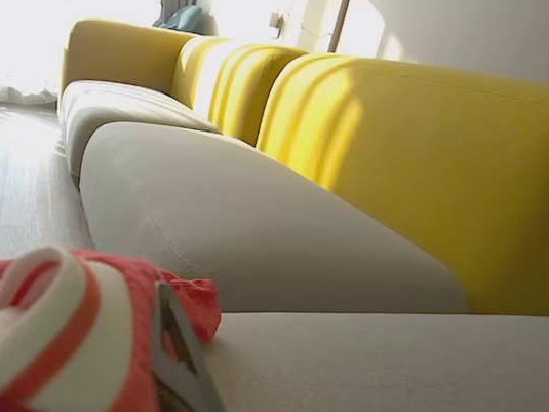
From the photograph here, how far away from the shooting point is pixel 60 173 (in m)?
2.137

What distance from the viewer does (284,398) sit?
0.465m

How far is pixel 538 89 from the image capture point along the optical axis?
108.4 cm

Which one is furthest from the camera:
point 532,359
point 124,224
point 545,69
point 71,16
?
point 71,16

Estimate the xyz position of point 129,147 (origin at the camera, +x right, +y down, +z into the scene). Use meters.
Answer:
(-0.383, -0.159, 1.336)

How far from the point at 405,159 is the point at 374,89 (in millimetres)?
254

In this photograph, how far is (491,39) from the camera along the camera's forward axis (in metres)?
1.541

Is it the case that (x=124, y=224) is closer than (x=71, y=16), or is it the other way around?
(x=124, y=224)

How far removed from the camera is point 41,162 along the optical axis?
223.0 centimetres

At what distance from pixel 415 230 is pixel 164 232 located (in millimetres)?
543

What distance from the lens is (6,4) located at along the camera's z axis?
3.381m

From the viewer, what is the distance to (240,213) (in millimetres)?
951

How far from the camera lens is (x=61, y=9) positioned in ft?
11.612

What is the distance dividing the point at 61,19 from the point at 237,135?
7.734 ft

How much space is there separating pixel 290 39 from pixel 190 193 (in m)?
1.695

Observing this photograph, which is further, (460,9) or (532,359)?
(460,9)

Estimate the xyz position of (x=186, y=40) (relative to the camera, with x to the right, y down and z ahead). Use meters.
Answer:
(-0.497, -0.944, 2.908)

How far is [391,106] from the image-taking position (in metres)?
1.308

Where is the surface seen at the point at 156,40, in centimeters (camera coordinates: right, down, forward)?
(-66.3, -94.7, 287.1)

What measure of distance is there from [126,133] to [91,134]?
0.240 meters

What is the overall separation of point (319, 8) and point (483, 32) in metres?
0.921

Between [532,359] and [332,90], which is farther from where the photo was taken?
[332,90]

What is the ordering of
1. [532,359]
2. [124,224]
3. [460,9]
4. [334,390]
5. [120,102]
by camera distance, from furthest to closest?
[120,102] → [460,9] → [124,224] → [532,359] → [334,390]
